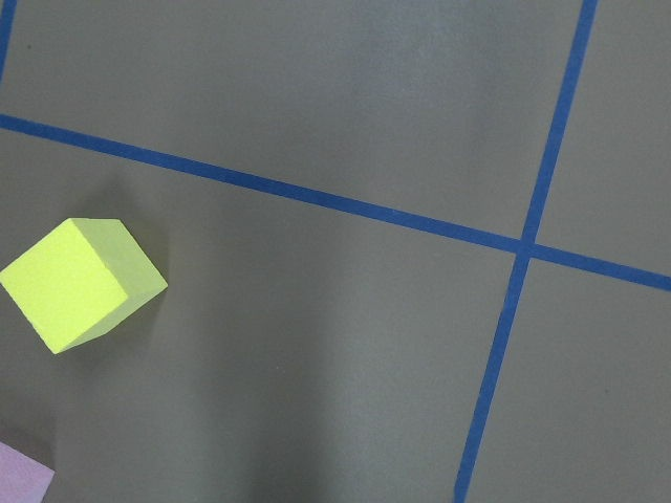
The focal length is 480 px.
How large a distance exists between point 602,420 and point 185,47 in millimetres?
400

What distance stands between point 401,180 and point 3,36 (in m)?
0.307

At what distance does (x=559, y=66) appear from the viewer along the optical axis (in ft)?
1.098

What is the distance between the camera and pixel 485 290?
0.344 m

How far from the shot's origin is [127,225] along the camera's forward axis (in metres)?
0.353

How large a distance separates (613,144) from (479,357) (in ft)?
0.579

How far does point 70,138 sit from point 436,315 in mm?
295

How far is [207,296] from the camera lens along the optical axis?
35.3cm

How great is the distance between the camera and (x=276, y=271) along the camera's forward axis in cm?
35.0

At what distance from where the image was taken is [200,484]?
0.359 metres

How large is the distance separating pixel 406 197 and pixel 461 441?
181 mm

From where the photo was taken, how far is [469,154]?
34.0 cm

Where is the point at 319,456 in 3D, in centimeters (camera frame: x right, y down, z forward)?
(-1.2, 15.2, 35.5)

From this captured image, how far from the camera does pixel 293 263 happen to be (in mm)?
349

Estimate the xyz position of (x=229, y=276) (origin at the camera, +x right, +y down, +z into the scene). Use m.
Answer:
(-0.077, 0.019, 0.351)

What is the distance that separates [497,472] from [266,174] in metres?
0.272

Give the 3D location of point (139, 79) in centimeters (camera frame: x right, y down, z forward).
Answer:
(-14.1, -12.3, 34.7)

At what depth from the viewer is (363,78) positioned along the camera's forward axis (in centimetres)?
34.1
